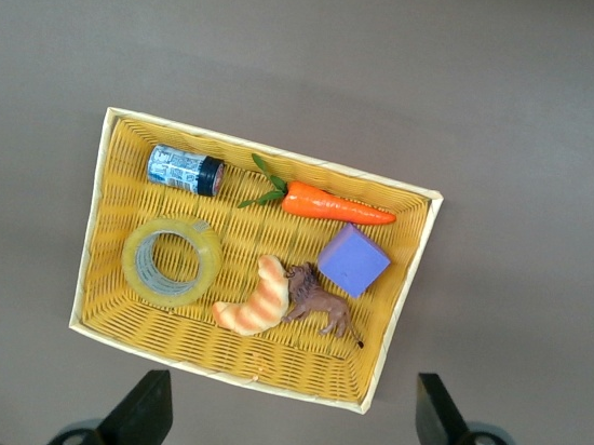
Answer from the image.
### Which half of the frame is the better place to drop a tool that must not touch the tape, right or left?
right

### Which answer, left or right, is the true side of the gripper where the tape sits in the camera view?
left

